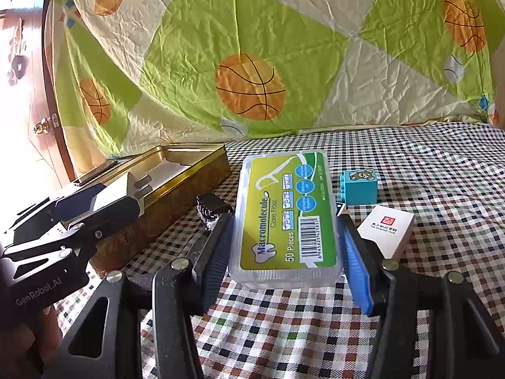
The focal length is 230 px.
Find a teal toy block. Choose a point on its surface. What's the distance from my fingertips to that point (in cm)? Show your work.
Where the fingertips would meet: pixel (285, 222), depth: about 12.9 cm
Teal toy block: pixel (357, 184), depth: about 24.7 cm
Forward = object depth - fingertip depth = 24.7 - 12.9 = 11.8 cm
Right of the fingertips: about 8.1 cm
Down from the fingertips: about -0.8 cm
Straight-line distance = sqrt(forward^2 + right^2 + down^2) = sqrt(11.8^2 + 8.1^2 + (-0.8)^2) = 14.3 cm
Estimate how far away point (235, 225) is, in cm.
10.9
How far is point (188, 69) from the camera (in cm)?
48.2
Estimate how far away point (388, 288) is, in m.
0.06
